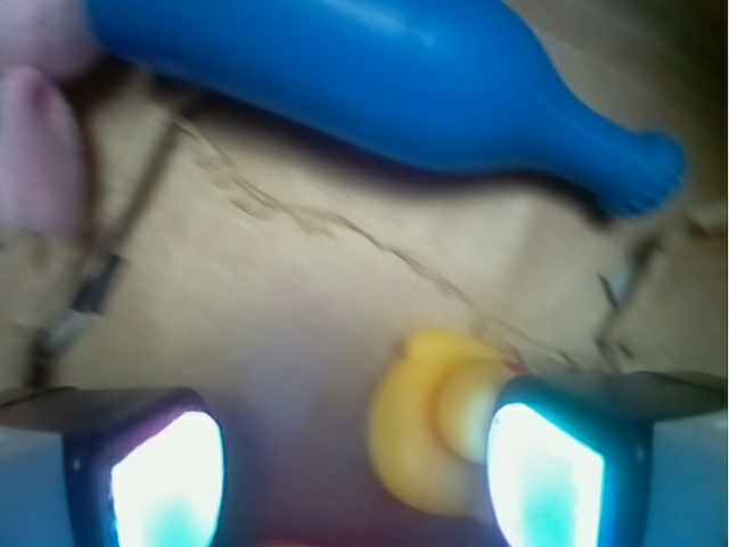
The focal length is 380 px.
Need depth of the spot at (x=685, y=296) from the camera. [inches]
2.9 inches
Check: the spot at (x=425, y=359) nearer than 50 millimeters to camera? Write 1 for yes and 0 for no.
0
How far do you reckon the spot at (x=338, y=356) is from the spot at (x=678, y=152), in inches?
3.0 inches
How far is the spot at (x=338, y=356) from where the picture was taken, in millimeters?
79 millimeters
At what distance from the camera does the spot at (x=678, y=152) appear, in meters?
0.063 meters
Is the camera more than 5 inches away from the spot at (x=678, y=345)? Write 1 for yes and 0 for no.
0
